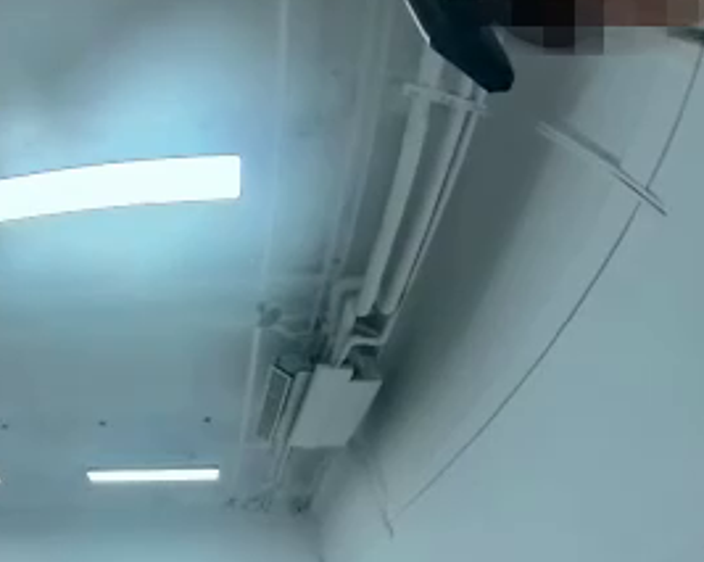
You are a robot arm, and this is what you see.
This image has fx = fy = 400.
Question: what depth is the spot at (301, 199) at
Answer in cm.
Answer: 279 centimeters.

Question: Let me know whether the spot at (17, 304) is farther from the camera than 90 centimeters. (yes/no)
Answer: Yes.

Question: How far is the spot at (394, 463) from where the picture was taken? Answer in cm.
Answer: 306 centimeters.

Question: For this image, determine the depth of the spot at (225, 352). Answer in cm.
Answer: 320 centimeters.

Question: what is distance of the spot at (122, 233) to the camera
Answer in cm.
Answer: 240 centimeters.

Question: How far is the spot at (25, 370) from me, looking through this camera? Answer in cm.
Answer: 254 centimeters.

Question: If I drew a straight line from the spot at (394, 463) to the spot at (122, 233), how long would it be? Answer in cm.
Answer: 266 centimeters.

